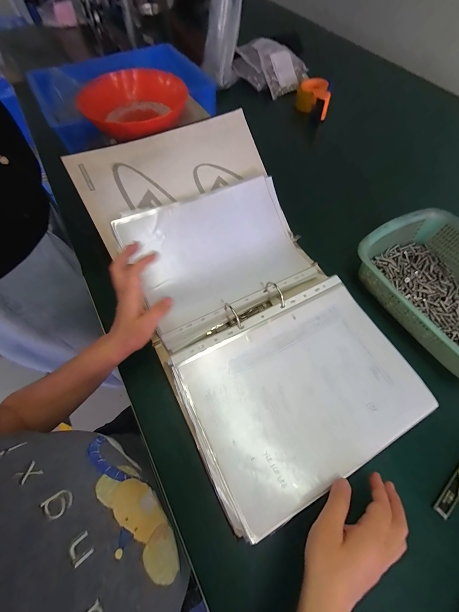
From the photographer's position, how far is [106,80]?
1.600 ft

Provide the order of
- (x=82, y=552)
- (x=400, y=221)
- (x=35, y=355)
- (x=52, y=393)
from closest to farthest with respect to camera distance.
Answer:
(x=82, y=552), (x=52, y=393), (x=400, y=221), (x=35, y=355)

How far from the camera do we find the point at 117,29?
73.6 cm

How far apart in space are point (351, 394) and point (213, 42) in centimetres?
95.4

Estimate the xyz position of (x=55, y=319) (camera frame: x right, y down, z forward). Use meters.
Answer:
(-0.307, 0.024, 0.427)

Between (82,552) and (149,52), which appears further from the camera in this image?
(149,52)

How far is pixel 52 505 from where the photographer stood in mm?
184

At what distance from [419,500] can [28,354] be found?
2.280ft

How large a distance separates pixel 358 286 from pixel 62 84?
2.763 ft

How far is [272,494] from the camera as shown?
0.280m

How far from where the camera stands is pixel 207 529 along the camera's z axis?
0.340m

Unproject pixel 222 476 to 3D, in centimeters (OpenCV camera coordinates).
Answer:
(-0.8, 20.4, 29.1)

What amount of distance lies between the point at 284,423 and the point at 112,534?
0.678 feet

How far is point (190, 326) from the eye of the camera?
38.4cm

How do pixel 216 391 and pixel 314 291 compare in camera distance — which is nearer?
pixel 216 391

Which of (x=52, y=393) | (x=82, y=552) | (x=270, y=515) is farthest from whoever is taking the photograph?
(x=52, y=393)

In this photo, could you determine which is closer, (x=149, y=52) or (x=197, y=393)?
(x=197, y=393)

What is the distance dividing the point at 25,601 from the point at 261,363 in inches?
11.08

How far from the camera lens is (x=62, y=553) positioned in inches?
6.69

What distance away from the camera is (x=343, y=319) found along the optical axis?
1.253 feet

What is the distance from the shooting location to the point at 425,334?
40.3cm

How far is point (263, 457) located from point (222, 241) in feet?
1.151

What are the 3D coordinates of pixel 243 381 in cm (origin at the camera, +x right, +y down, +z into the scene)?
(2.0, 10.7, 34.0)
